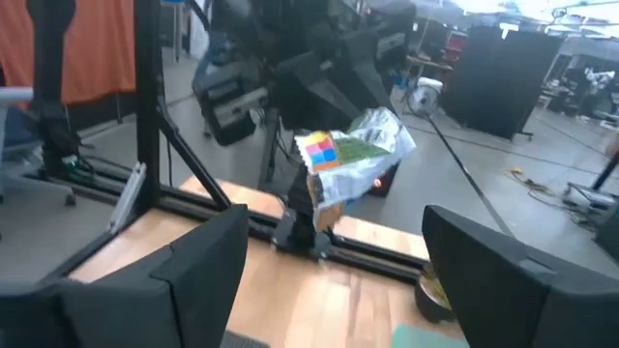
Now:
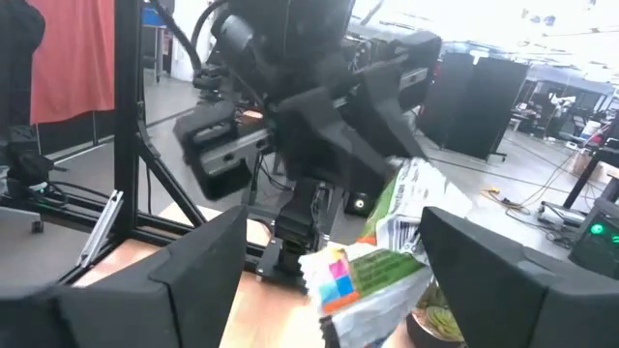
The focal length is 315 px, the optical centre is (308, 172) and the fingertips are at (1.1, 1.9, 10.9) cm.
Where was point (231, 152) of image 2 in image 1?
[239, 106]
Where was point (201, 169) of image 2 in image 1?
[215, 120]
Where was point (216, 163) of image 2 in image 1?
[227, 115]
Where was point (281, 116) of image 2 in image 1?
[278, 76]
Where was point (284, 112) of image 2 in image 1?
[280, 72]
